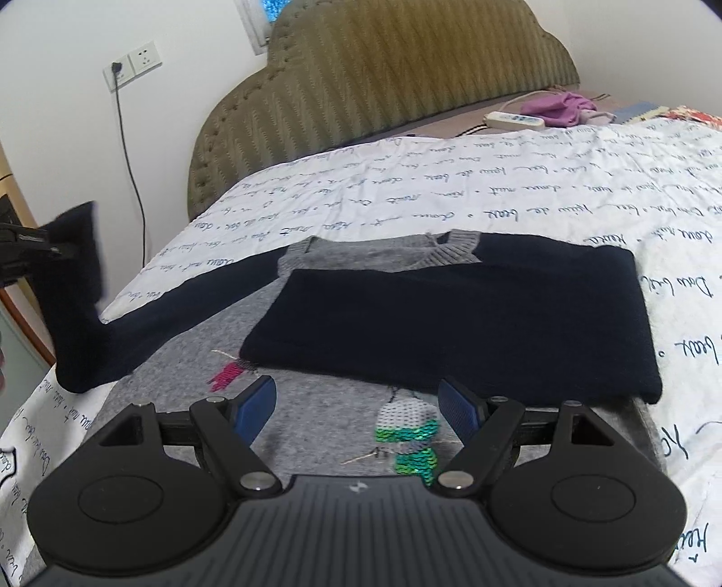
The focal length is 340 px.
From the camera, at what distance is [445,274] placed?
0.259 m

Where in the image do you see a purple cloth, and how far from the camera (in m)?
[557, 106], 0.710 m

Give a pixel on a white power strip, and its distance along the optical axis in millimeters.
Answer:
[512, 119], 748 millimeters

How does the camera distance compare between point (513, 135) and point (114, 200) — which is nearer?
point (513, 135)

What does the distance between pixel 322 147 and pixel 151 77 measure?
0.598 m

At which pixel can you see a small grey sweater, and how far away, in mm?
[325, 406], 201 mm

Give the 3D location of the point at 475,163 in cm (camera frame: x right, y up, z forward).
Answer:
(18.1, 21.2, 46.4)

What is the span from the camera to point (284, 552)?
0.126 feet

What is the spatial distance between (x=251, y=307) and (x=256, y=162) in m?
0.752

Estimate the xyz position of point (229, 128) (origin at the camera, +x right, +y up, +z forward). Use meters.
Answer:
(-0.371, 0.499, 0.828)

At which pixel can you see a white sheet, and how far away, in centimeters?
[496, 194], 37.0 centimeters

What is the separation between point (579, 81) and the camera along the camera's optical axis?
1.417 m

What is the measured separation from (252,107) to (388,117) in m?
0.466

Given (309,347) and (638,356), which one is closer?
(638,356)

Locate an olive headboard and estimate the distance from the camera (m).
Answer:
(383, 76), 0.952 m

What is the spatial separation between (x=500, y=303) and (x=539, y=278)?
0.047m

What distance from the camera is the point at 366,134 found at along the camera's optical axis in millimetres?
1024

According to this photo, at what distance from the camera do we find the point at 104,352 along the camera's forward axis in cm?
29.6

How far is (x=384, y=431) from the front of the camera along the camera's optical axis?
6.92 inches

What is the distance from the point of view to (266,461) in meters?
0.177

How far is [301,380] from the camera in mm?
224

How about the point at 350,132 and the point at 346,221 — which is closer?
the point at 346,221
